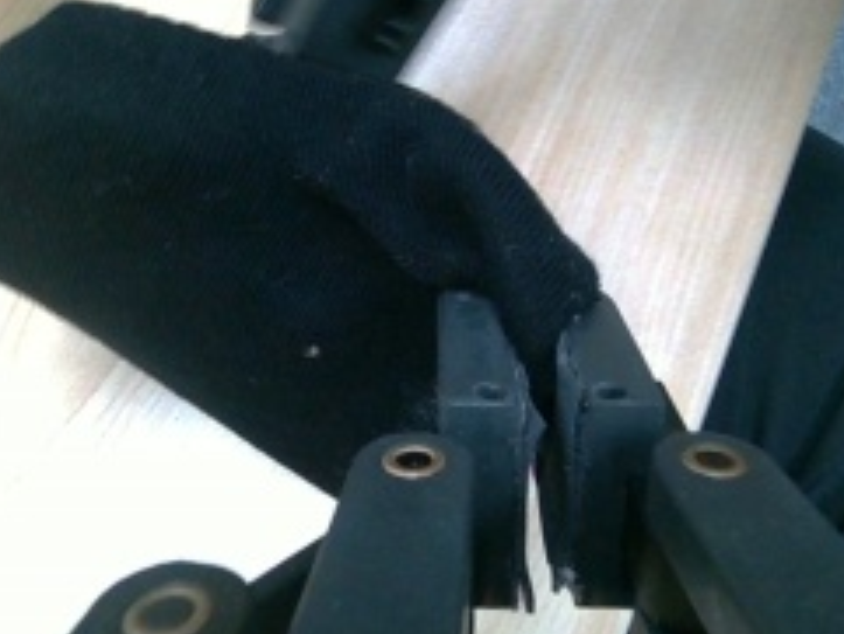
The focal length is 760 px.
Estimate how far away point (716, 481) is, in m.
0.07
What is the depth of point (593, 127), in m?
0.18
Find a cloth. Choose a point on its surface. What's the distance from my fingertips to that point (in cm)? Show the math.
Where the fingertips would meet: pixel (506, 348), depth ≈ 11.4 cm
Cloth: pixel (225, 246), depth ≈ 9.2 cm
Forward = object depth - fingertip depth = 9.2 - 11.4 = -2.2 cm
Right of the fingertips ≈ -3.6 cm
Down from the fingertips ≈ -1.4 cm
Distance = √(forward² + right² + down²) = √((-2.2)² + (-3.6)² + (-1.4)²) = 4.4 cm
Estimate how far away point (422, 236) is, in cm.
9.2
